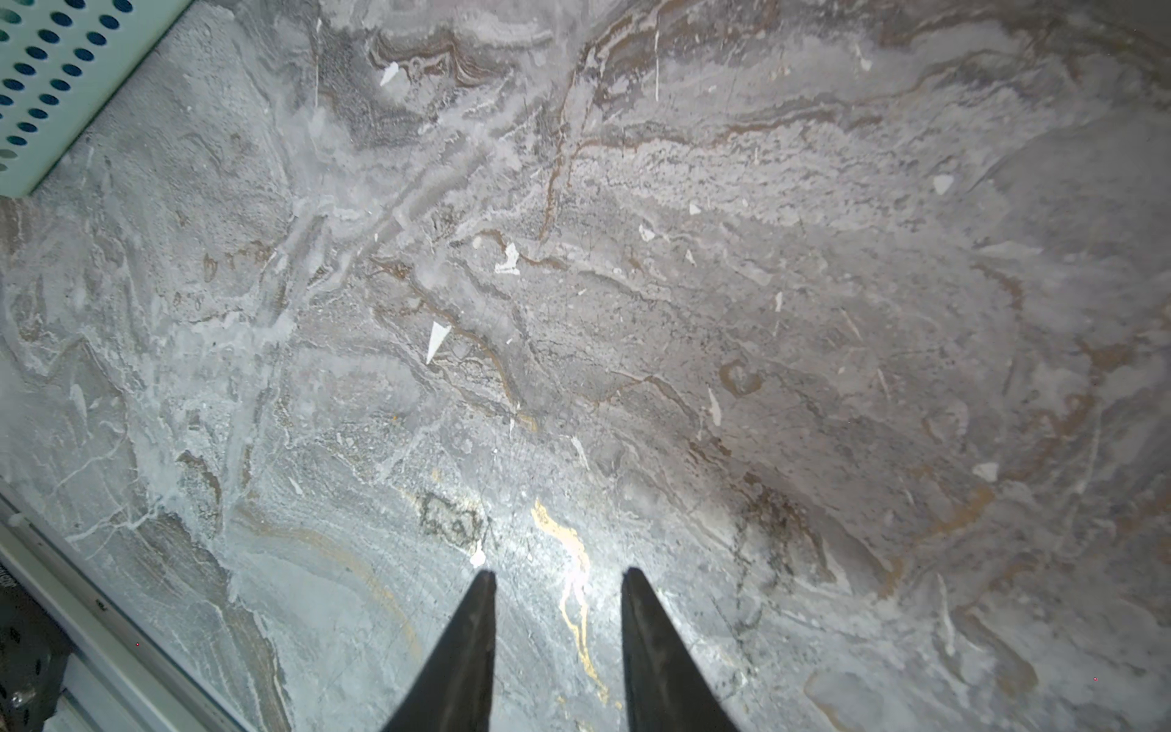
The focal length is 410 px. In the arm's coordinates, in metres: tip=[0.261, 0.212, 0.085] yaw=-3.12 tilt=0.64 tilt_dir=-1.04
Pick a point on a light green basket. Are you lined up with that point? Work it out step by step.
Light green basket: pixel (75, 47)
Spot straight below the gripper: (617, 509)
Error right in the picture ≈ -0.326 m
Error up in the picture ≈ 0.246 m
Picture right, in the arm's axes = (cos(yaw), sin(yaw)) = (cos(-3.12), sin(-3.12)) = (-1.000, -0.022)
Picture up, in the arm's axes = (-sin(yaw), cos(yaw)) = (0.022, -1.000)
Move = error right × picture right + error up × picture up = -0.326 × (-1.000, -0.022) + 0.246 × (0.022, -1.000) = (0.331, -0.239) m
New position = tip + move = (0.261, 0.212) + (0.331, -0.239) = (0.592, -0.027) m
Length of the move = √(0.331² + (-0.239)²) = 0.408 m
Lined up (within 0.02 m)? 0.408 ≥ 0.02, so no
